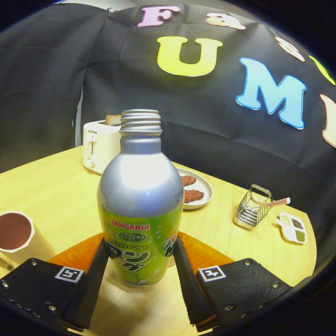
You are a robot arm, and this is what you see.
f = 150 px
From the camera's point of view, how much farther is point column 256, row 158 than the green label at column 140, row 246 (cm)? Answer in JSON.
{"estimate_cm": 46.0}

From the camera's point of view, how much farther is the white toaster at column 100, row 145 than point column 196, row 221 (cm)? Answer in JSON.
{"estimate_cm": 5.4}

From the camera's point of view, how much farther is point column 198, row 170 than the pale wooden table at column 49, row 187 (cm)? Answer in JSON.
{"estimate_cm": 33.0}

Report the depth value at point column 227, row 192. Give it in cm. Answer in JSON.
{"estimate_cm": 49.3}

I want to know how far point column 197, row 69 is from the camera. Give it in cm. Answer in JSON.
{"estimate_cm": 51.6}

